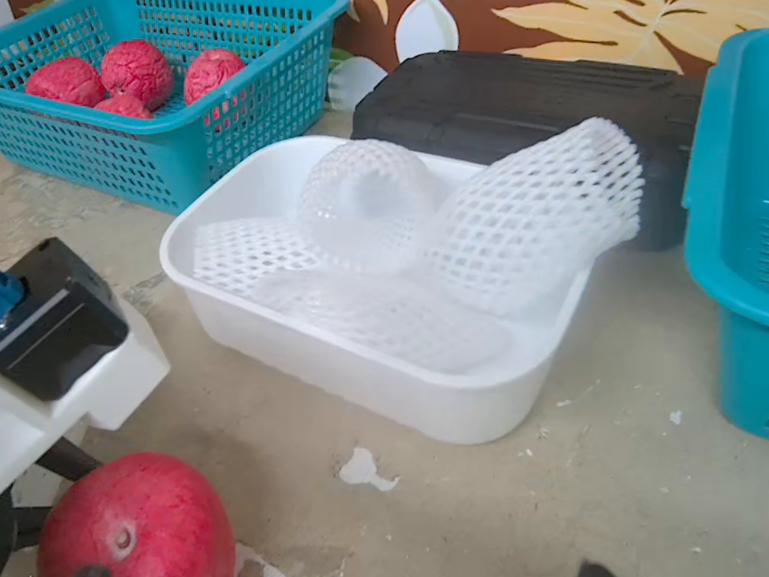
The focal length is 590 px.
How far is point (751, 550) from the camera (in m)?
0.254
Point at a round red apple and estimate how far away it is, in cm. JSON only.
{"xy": [140, 521], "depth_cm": 22.7}
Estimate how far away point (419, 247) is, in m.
0.315
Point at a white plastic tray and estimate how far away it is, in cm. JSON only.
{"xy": [466, 408], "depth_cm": 27.5}
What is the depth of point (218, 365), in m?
0.374
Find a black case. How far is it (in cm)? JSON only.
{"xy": [472, 106], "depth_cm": 43.3}
